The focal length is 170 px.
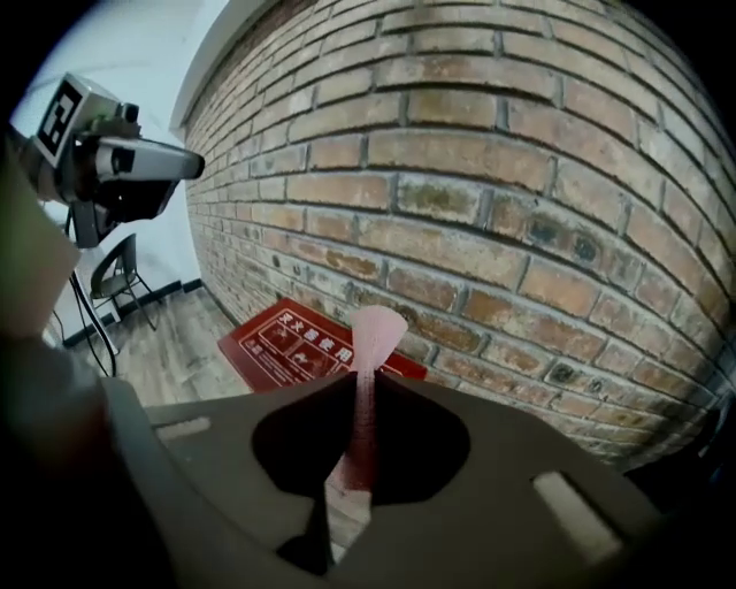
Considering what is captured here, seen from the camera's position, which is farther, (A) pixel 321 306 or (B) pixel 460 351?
(A) pixel 321 306

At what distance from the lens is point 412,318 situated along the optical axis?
0.277 metres

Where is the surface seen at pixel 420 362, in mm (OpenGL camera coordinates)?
(96, -138, -303)

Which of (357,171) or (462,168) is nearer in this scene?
(462,168)

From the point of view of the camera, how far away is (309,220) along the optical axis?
31.3 centimetres

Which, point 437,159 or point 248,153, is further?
point 248,153

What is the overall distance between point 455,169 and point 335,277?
26.4 centimetres

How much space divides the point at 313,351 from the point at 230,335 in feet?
0.600

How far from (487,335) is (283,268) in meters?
0.457

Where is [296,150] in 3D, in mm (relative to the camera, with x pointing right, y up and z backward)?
(-140, 268, -267)

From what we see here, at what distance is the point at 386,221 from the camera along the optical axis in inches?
9.42

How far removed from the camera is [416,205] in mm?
209

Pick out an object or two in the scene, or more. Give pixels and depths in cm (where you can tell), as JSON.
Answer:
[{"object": "box", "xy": [286, 339], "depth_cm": 30.1}, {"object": "cloth", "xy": [368, 344]}]

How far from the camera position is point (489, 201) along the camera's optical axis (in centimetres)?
16.4

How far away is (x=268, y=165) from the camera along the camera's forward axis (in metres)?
0.317

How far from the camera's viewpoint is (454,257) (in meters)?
0.210

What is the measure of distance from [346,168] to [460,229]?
19.1 cm

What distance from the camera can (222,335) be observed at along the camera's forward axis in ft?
2.932
